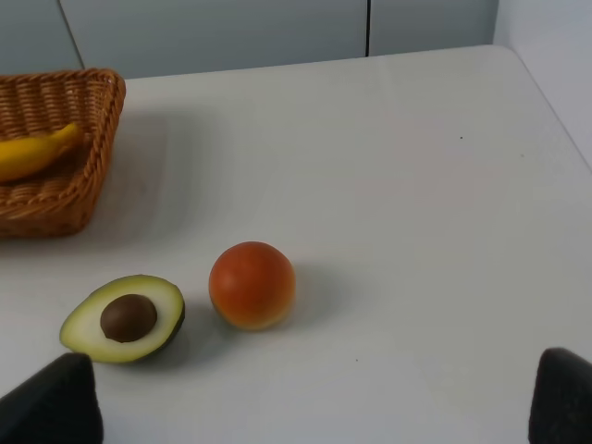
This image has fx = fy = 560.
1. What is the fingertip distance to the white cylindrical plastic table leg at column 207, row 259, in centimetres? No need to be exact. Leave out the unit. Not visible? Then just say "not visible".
not visible
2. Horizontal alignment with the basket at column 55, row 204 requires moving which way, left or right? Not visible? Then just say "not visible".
left
